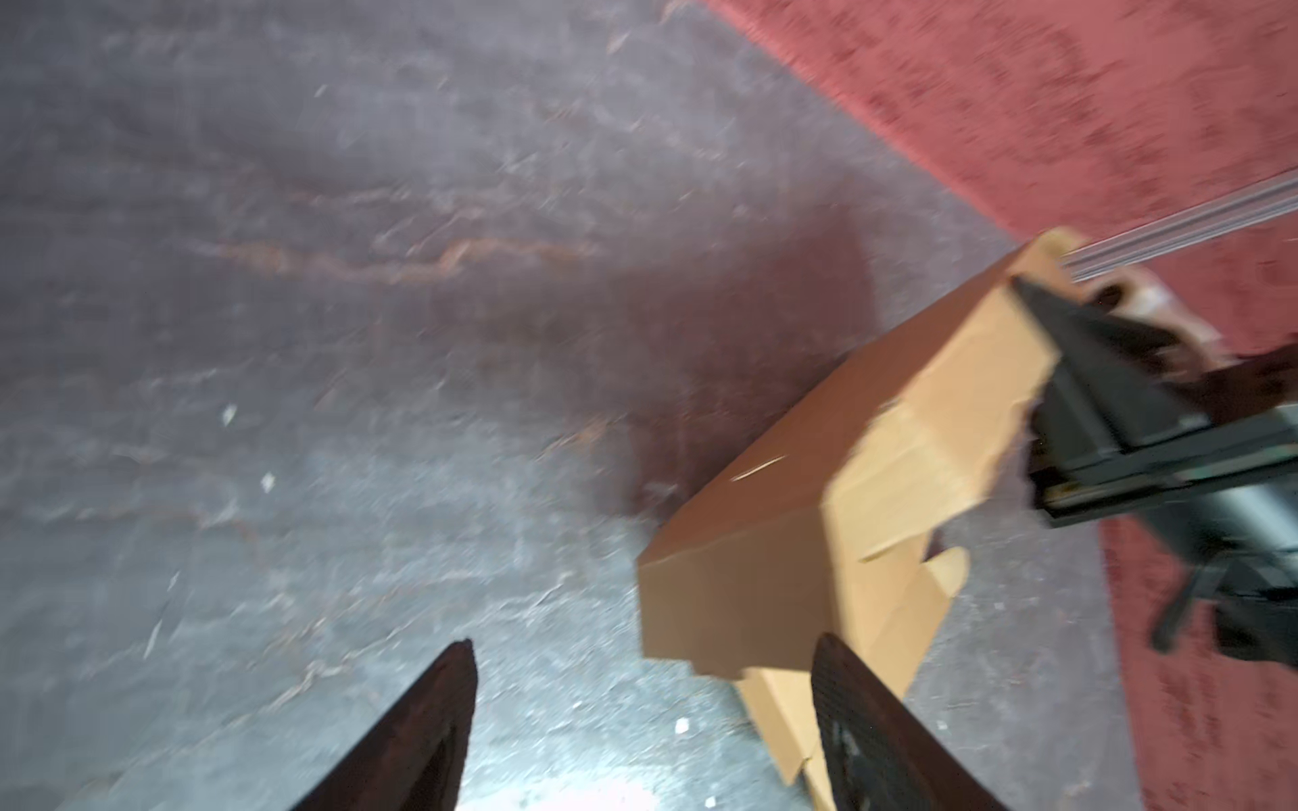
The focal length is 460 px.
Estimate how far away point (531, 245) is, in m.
0.262
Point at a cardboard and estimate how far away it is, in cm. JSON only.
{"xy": [881, 457], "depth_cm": 14.1}
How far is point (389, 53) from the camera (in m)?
0.241
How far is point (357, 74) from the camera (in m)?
0.231
